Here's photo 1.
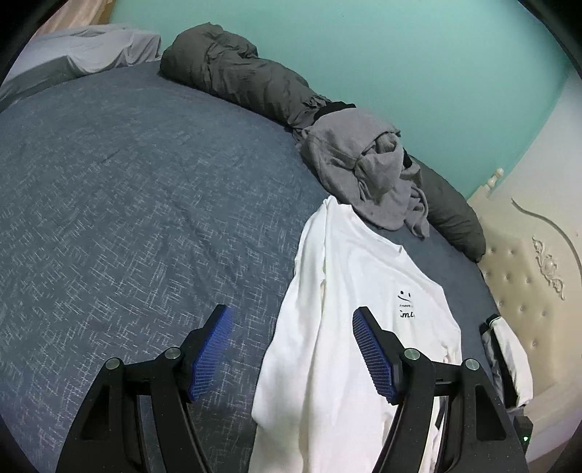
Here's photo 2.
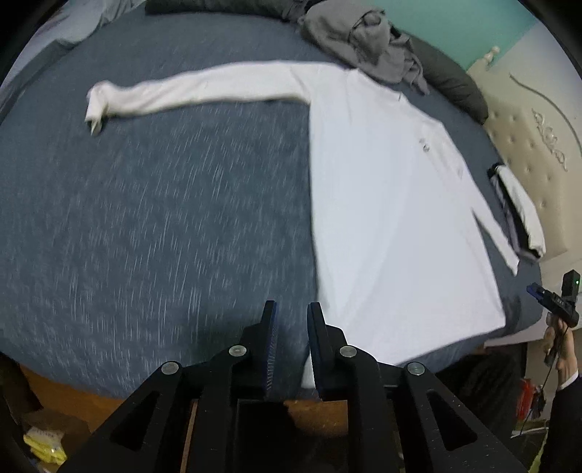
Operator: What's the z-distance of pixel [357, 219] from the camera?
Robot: 29.0 cm
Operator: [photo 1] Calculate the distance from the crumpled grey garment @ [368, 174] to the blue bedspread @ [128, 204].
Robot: 55.6 cm
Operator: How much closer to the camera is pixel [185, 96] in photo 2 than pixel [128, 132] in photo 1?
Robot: 4.5 cm
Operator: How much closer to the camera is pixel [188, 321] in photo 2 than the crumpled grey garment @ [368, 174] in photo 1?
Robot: 37.8 cm
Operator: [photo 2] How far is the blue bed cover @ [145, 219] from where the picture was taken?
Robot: 19.8 cm
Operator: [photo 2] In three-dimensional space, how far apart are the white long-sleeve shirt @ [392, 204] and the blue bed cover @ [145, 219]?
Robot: 34.1 cm
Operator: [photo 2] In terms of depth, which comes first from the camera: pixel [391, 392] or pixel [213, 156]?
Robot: pixel [391, 392]
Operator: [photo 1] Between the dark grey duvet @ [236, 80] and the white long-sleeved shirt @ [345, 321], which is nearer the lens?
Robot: the white long-sleeved shirt
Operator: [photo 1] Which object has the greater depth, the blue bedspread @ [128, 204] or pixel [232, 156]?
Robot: pixel [232, 156]
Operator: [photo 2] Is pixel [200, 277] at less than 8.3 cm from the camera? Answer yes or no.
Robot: no
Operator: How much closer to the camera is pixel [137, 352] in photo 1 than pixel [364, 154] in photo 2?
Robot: 20.0 cm
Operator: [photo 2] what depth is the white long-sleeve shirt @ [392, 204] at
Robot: 32.5 cm
